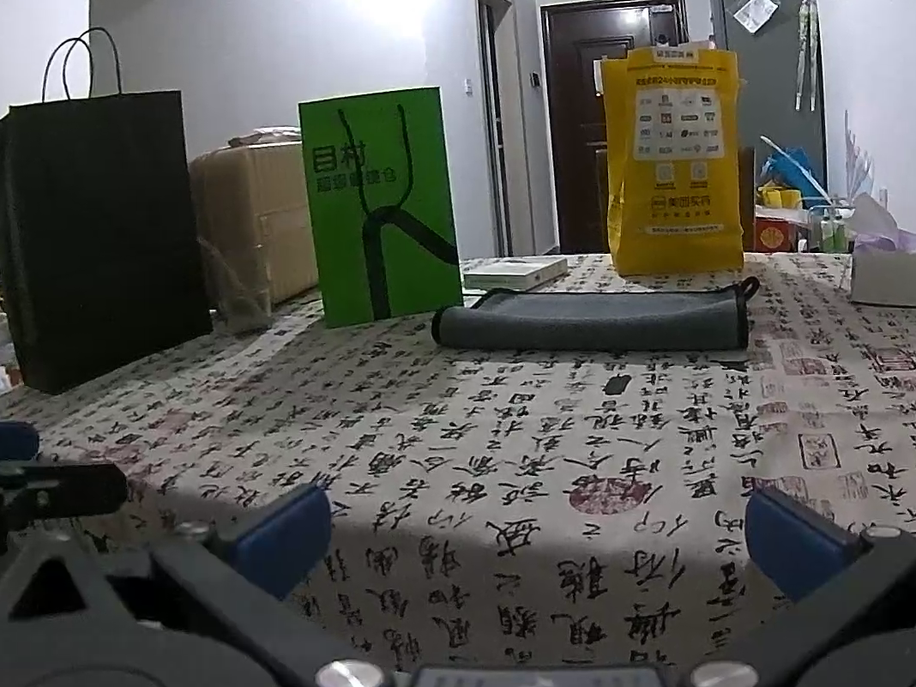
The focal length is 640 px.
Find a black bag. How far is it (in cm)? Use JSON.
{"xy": [88, 180], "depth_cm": 58.1}
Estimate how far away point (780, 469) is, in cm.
34.4
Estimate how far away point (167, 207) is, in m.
0.691
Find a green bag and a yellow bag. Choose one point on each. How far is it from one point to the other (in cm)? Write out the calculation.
Green bag: pixel (374, 149), depth ≈ 71.1 cm
Yellow bag: pixel (669, 99), depth ≈ 77.8 cm
Offset in the image plane ≈ 37.3 cm
Depth offset = 77.8 − 71.1 = 6.7 cm
Total distance = √(offset in the image plane² + depth offset²) = √(37.3² + 6.7²) = 37.9 cm
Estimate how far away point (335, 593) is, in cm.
33.8
